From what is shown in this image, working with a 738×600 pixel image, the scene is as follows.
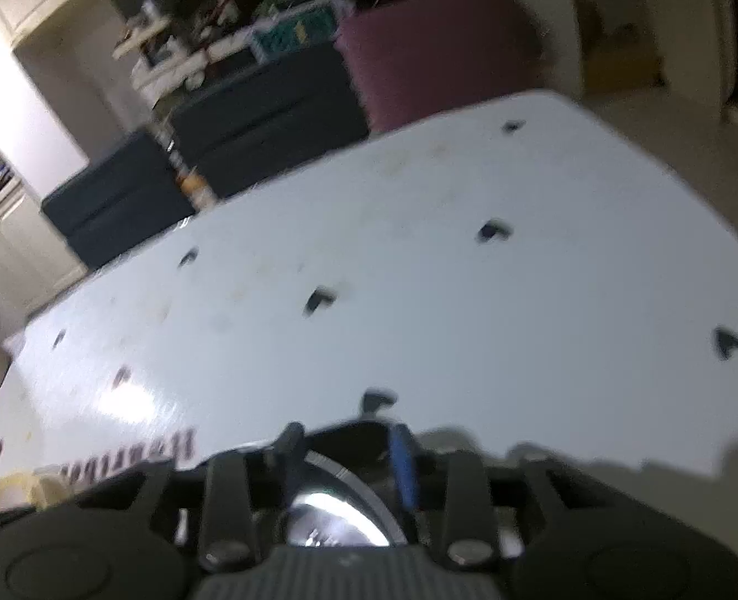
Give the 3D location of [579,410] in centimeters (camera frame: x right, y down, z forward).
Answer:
(11.6, 5.8, 19.7)

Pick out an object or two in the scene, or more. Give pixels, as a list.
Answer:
- steel bowl (333, 522)

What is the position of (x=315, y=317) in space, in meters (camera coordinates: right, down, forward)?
(-0.040, 0.013, 0.305)

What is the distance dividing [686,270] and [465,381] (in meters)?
0.184

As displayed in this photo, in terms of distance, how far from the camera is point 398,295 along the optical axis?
295 mm

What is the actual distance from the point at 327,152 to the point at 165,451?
648mm

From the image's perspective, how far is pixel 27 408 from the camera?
374 mm

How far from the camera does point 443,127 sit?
44.3 centimetres

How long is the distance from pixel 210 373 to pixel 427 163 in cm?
28.7

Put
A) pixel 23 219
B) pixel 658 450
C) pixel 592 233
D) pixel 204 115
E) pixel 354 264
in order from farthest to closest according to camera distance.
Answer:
pixel 23 219, pixel 204 115, pixel 354 264, pixel 592 233, pixel 658 450

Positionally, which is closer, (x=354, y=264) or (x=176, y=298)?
(x=354, y=264)

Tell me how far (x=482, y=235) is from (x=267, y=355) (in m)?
0.189

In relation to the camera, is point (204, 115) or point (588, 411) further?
point (204, 115)

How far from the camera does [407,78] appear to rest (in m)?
1.377

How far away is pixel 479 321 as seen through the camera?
25.7 cm

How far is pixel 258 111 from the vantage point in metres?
0.686

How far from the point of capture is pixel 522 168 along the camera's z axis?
0.347 m

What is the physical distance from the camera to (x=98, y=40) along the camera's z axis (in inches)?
56.43
